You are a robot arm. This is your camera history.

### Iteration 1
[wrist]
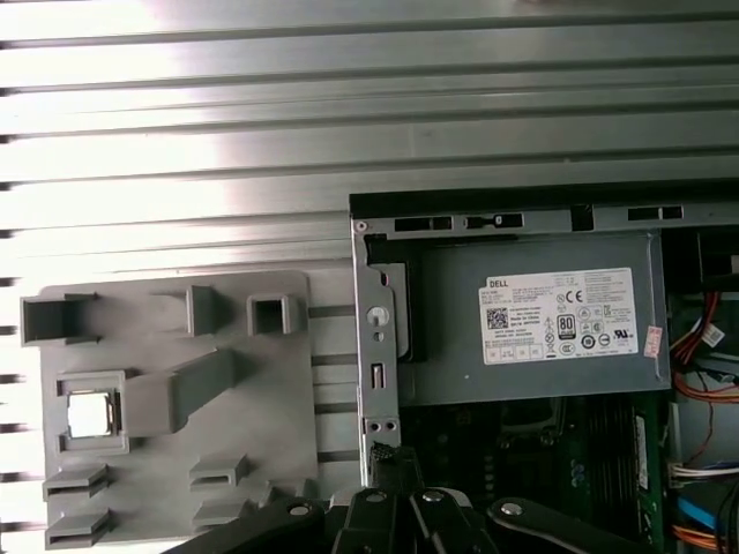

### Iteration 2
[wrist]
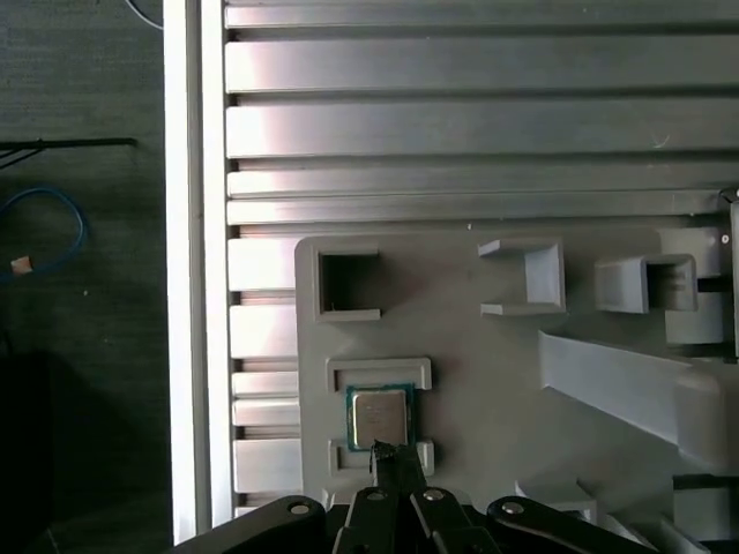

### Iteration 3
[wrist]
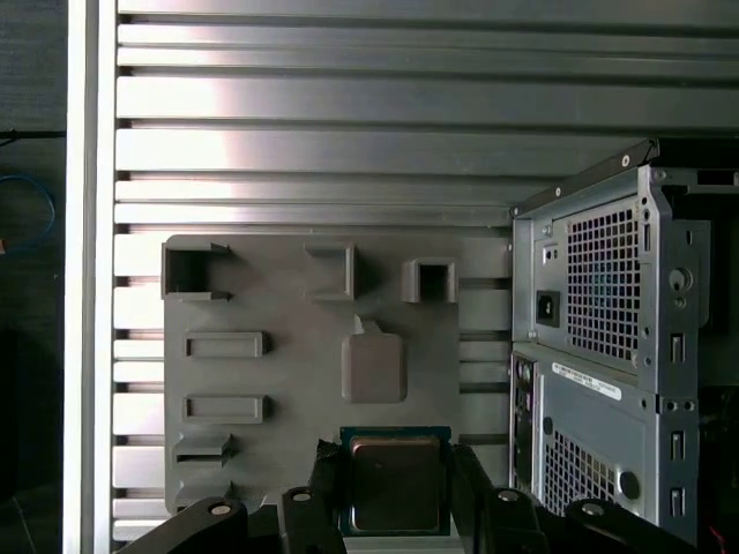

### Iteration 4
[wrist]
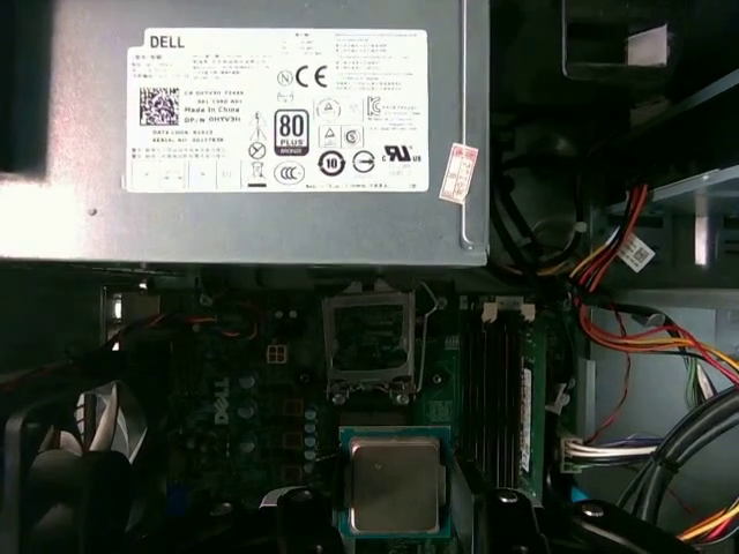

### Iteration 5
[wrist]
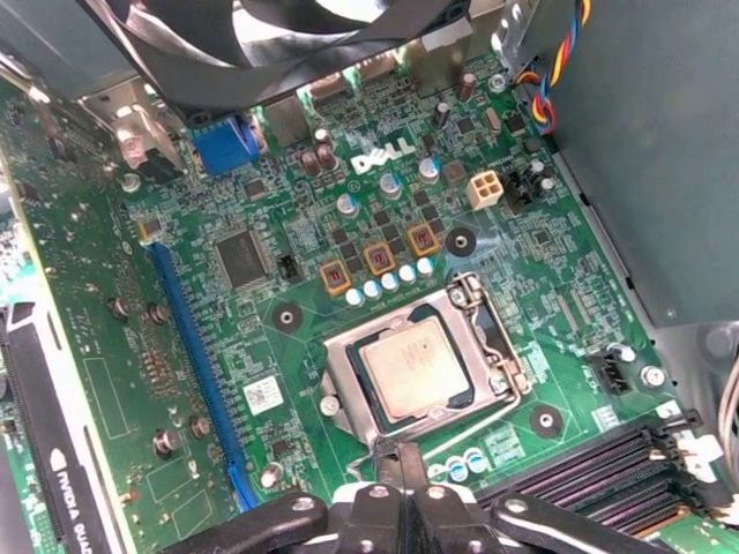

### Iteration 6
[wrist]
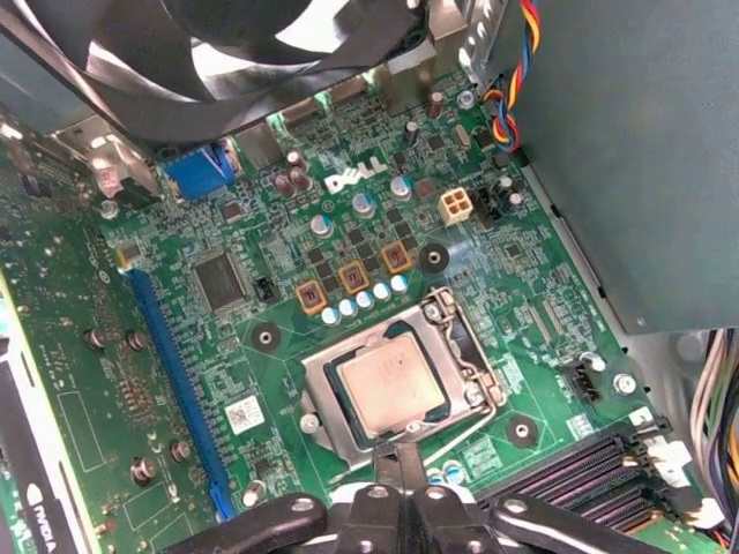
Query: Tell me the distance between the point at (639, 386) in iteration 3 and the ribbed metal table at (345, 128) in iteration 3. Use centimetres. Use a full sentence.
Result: Going straight from the point at (639, 386) in iteration 3 to the ribbed metal table at (345, 128) in iteration 3 covers 26.1 centimetres.
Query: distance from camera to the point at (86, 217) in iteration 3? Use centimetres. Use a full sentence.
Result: The point at (86, 217) in iteration 3 has a depth from the camera of 34.2 centimetres.
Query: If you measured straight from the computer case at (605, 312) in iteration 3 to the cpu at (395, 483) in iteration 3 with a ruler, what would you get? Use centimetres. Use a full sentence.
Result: Measured in 3D, the distance from the computer case at (605, 312) in iteration 3 to the cpu at (395, 483) in iteration 3 is 15.7 centimetres.
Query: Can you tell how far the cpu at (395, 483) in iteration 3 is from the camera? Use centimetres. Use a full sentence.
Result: The distance from the camera to the cpu at (395, 483) in iteration 3 is 14.5 centimetres.
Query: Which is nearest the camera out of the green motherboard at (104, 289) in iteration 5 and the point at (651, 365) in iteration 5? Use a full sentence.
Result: Of the green motherboard at (104, 289) in iteration 5 and the point at (651, 365) in iteration 5, the lower depth value goes to the green motherboard at (104, 289) in iteration 5.
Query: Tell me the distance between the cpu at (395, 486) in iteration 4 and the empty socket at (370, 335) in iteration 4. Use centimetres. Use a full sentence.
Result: The empty socket at (370, 335) in iteration 4 lies at a distance from the cpu at (395, 486) in iteration 4 of about 11.7 centimetres.
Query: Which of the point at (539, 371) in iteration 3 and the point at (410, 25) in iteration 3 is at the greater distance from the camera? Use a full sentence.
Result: Looking at the point at (539, 371) in iteration 3 and the point at (410, 25) in iteration 3, the one further back is the point at (410, 25) in iteration 3.
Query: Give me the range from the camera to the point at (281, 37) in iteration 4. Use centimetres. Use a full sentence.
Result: The point at (281, 37) in iteration 4 has a depth from the camera of 11.7 centimetres.
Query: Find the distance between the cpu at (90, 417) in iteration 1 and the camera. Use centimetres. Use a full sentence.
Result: The scene depth at the cpu at (90, 417) in iteration 1 is 35.1 centimetres.
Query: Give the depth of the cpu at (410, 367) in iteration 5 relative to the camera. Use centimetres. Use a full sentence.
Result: The distance between the lens and the cpu at (410, 367) in iteration 5 is 16.8 centimetres.
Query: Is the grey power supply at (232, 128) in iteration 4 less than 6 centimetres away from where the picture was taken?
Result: no
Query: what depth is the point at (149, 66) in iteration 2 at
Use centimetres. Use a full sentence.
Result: The camera sees the point at (149, 66) in iteration 2 at a depth of 111.3 centimetres.
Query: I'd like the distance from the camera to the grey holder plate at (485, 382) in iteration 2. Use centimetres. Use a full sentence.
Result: Relative to the camera, the grey holder plate at (485, 382) in iteration 2 sits at a depth of 26.6 centimetres.
